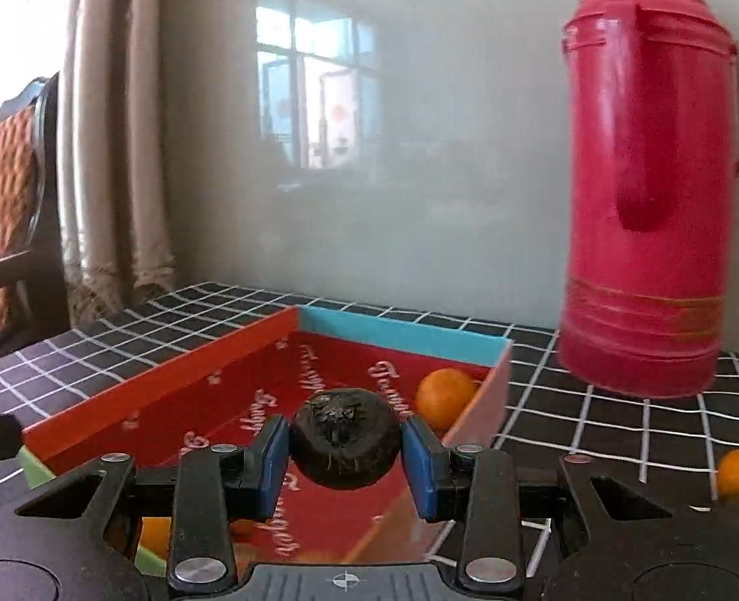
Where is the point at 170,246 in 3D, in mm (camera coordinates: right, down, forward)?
(-306, -84, 719)

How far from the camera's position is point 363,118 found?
1.881 ft

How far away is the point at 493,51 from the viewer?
1.569 ft

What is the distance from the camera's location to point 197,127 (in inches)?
27.82

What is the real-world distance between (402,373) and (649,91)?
26.6 centimetres

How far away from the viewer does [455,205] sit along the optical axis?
21.38 inches

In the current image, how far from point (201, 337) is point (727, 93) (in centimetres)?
52.5

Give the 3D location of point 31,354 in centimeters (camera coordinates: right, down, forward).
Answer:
(-35.3, 5.6, 43.0)

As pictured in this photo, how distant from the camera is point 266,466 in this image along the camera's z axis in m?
0.096

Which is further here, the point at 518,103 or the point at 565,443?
the point at 518,103

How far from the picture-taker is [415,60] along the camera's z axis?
0.523m

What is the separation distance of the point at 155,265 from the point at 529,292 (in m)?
0.530

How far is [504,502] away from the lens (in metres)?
0.074

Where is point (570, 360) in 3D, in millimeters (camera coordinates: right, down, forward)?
(170, 50, 393)

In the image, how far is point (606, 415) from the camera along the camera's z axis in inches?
12.55

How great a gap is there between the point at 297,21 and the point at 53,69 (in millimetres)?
630

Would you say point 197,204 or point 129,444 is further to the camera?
point 197,204

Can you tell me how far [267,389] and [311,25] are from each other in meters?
0.479

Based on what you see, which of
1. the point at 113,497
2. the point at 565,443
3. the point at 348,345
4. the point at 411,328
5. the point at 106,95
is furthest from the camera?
the point at 106,95

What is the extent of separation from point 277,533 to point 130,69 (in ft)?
2.201

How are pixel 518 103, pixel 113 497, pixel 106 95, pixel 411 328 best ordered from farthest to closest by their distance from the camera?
pixel 106 95 > pixel 518 103 > pixel 411 328 > pixel 113 497

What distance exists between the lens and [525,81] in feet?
1.543
